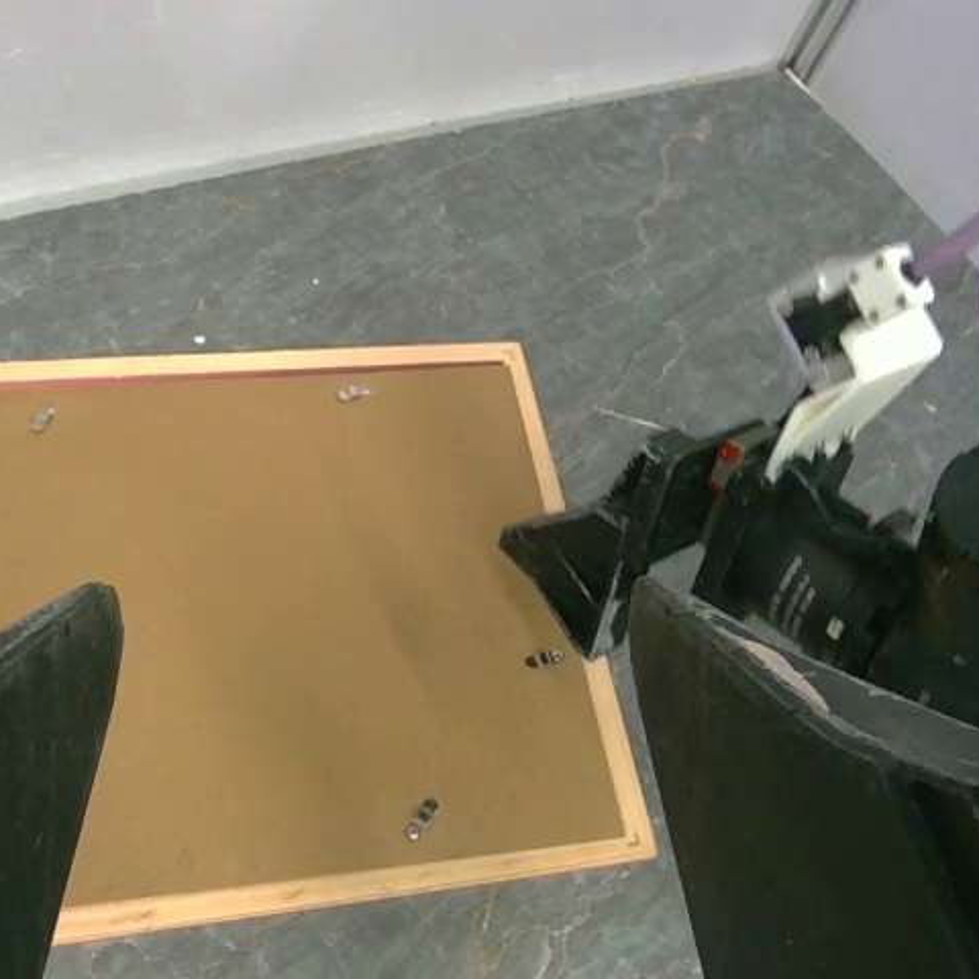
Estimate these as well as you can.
Q1. Ignoring left-right and up-down, how far ahead of the fingers along the gripper's axis is the small metal clip at pixel [425, 810]?
A1. 8.2 cm

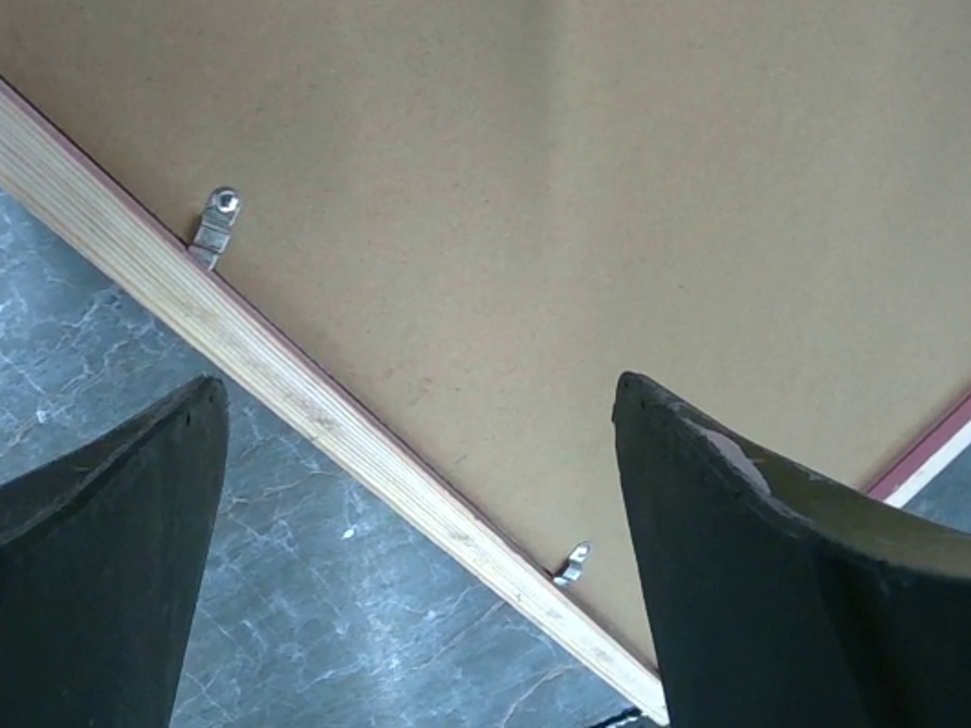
Q2. Ignoring left-right and up-down, how far ahead of the fingers along the gripper's axis is the small metal clip at pixel [213, 231]?
A2. 6.4 cm

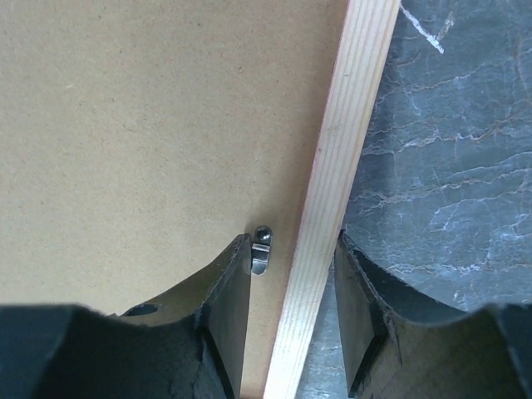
Q3. Ignoring left-right and up-down, how far ahead of the fingers along the gripper's axis is the small metal clip at pixel [263, 233]?
A3. 0.5 cm

